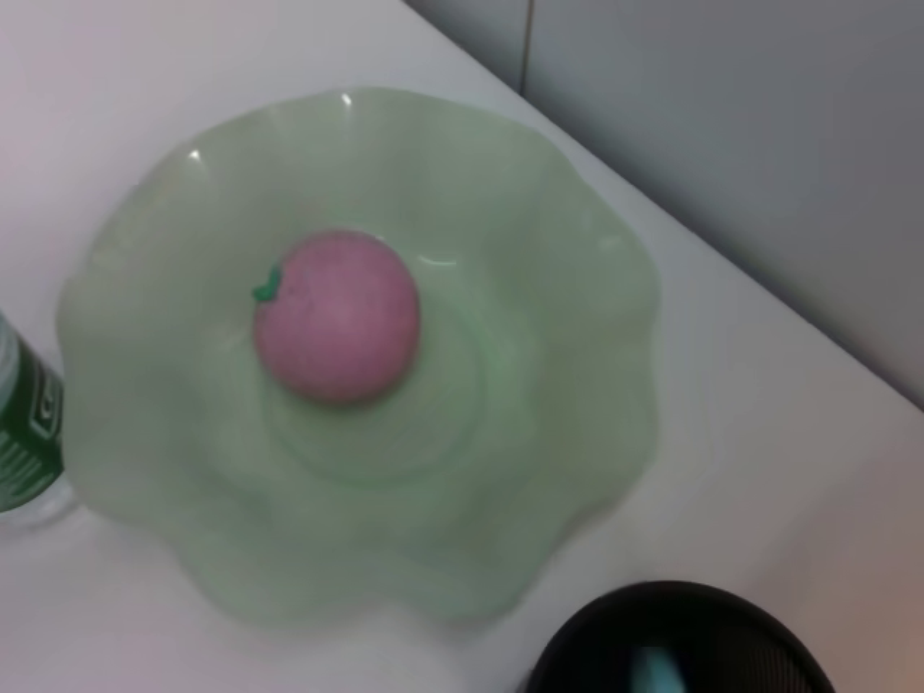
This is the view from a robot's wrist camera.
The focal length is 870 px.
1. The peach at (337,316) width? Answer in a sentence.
From the image, the width of the peach at (337,316) is estimated at 62 millimetres.
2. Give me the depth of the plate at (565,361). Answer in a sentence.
The camera is separated from the plate at (565,361) by 348 millimetres.
